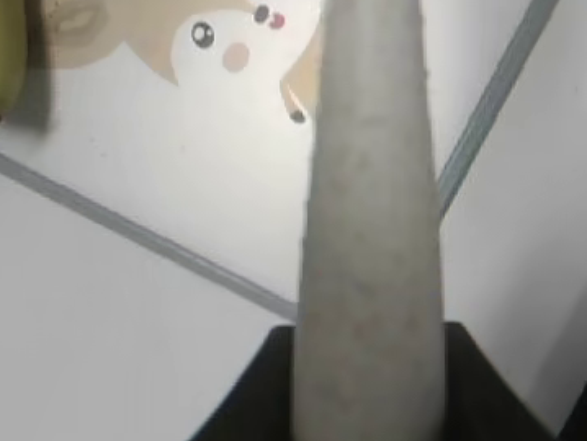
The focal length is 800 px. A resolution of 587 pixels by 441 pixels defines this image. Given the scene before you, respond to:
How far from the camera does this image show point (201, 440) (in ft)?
0.28

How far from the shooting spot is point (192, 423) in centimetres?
37.5

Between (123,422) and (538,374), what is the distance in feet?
0.62

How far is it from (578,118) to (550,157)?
2.0cm

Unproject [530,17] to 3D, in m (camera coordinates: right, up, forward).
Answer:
(0.099, 0.085, 0.329)

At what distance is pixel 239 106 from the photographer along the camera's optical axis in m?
0.36

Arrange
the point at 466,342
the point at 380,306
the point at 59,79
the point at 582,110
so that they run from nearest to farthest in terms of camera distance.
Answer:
1. the point at 380,306
2. the point at 466,342
3. the point at 582,110
4. the point at 59,79

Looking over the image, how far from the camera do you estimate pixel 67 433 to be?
1.269 feet

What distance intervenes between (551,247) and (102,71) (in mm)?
213

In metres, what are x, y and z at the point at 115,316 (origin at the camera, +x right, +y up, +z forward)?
(-0.081, -0.044, 0.378)

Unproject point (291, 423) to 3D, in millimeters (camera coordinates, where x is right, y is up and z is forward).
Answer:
(0, -23, 92)

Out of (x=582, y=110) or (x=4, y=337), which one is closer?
(x=582, y=110)

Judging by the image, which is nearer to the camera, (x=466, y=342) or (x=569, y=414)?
(x=466, y=342)

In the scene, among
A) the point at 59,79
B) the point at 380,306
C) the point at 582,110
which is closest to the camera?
the point at 380,306

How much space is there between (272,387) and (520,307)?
26.7 centimetres

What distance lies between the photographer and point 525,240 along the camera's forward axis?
0.34 meters

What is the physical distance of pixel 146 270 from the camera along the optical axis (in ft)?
1.23

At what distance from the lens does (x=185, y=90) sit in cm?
36.1

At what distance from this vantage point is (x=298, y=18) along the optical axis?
0.35 m

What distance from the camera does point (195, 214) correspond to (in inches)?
14.38

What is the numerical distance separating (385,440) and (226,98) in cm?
28.6

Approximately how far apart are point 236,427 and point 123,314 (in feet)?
0.98

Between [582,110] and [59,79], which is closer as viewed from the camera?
[582,110]
